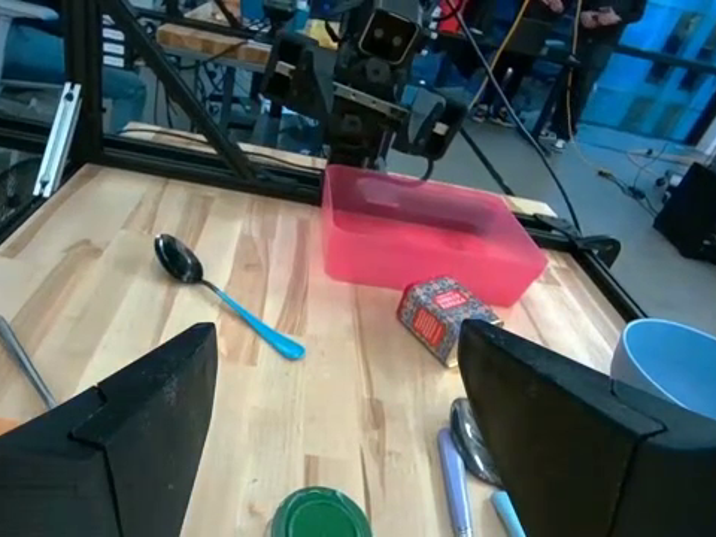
1. Check the distance from my fingertips to the green lid. (in m) No need to be exact. Use a full sentence.
Right now, the green lid is 0.14 m from the gripper tips.
